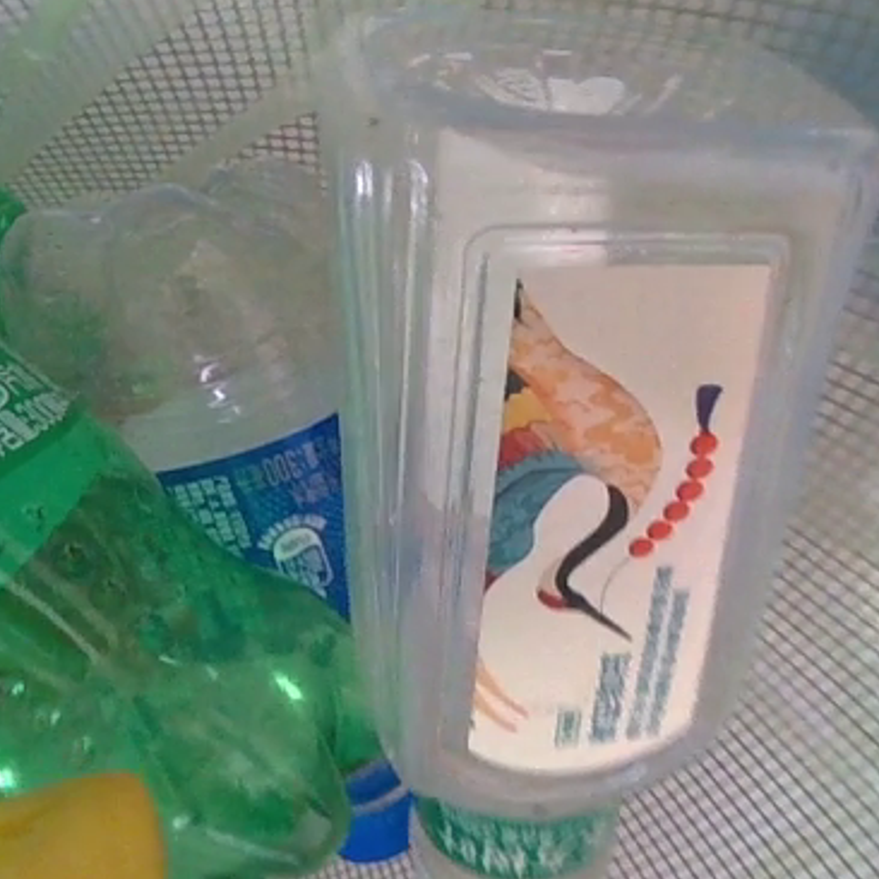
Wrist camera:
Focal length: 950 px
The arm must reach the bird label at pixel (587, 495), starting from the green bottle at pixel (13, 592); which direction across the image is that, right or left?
right
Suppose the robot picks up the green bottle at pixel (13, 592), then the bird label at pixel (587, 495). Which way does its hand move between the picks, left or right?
right
